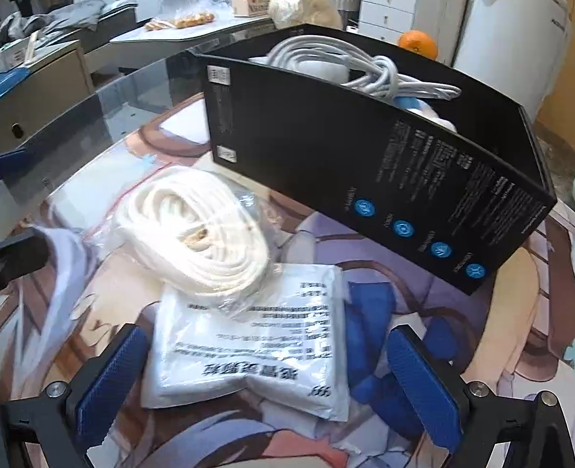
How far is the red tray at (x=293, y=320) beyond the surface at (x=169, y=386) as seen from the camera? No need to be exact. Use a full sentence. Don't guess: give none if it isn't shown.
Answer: none
depth from camera for the surface at (x=234, y=141)
No need to be exact. Use a full sentence.
Answer: The surface at (x=234, y=141) sits 153 millimetres from the camera.
